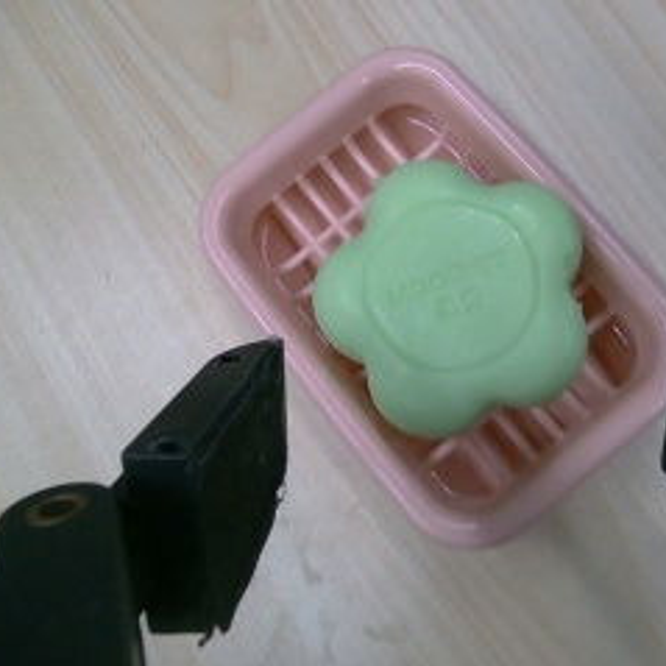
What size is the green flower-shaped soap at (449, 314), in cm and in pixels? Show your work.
Actual size ≈ 6.2 cm
Edges: (441, 164), (456, 434)
Apparent size = √((456 − 441)² + (434 − 164)²) = 270 px
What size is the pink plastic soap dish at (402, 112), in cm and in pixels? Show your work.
Actual size ≈ 12.0 cm
Edges: (297, 115), (591, 469)
Apparent size = √((591 − 297)² + (469 − 115)²) = 460 px
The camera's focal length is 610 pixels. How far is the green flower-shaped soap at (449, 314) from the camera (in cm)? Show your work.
Distance = focal length × actual size / apparent size = 610 × 6.2 / 270 = 14.0 cm
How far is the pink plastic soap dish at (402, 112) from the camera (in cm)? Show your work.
Distance = focal length × actual size / apparent size = 610 × 12.0 / 460 = 15.9 cm
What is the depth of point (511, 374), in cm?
13.2
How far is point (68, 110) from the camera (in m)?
0.208
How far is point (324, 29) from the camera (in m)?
0.204
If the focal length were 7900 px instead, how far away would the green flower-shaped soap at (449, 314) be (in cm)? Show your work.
Distance = focal length × actual size / apparent size = 7900 × 6.2 / 270 = 181.4 cm
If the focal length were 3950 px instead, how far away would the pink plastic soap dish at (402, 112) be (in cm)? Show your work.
Distance = focal length × actual size / apparent size = 3950 × 12.0 / 460 = 103.0 cm
